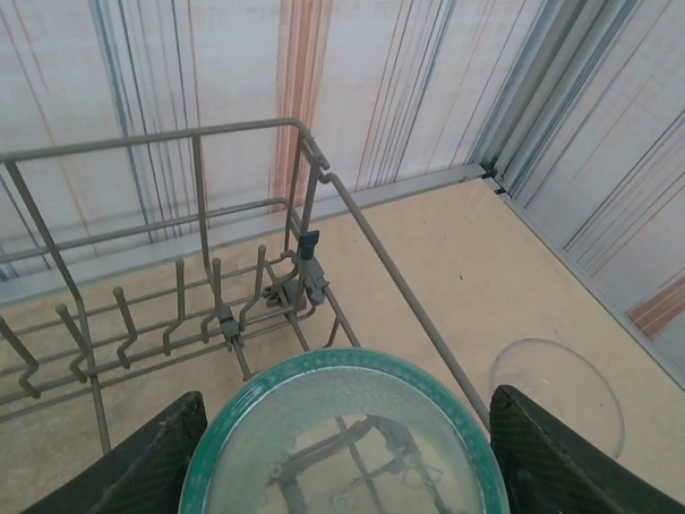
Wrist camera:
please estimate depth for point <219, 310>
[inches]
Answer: 12.3 inches.
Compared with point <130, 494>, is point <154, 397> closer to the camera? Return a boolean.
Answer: False
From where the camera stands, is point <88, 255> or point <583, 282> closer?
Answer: Point <88, 255>.
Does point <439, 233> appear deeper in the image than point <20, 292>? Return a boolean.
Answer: True
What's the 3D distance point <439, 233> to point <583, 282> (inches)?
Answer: 6.4 inches.
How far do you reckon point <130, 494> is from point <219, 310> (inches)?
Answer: 10.1 inches.
